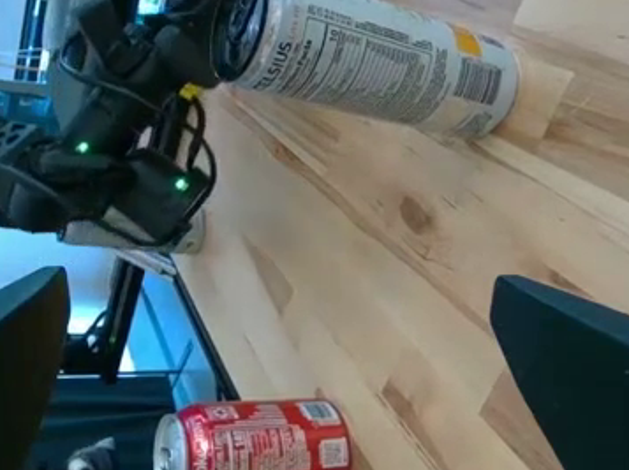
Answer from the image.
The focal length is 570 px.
[INFO] the pale can @ (318, 44) distance along gripper axis: 16.1 cm
[INFO] the pale can @ (318, 44) side relative to gripper (left/right): right
[INFO] the pale can @ (318, 44) vertical offset from gripper line, end-effector frame: up by 3.1 cm
[INFO] fingertips to the red can @ (251, 455) along approach axis: 17.5 cm
[INFO] the red can @ (251, 455) left-right offset relative to the gripper: left by 0.3 cm
[INFO] Image vertical correction to aim the jaws at the red can @ (251, 455): down
